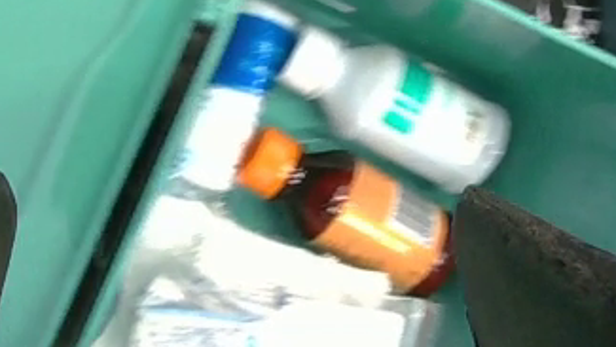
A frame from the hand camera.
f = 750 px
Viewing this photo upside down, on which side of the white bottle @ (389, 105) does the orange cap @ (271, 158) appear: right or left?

right

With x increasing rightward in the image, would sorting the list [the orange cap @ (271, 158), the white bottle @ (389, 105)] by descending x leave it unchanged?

no

